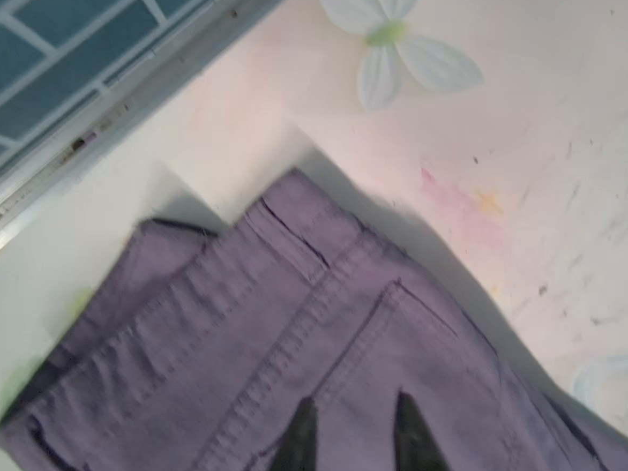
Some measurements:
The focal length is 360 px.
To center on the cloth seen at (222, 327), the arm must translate left.
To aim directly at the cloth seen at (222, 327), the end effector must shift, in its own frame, down.
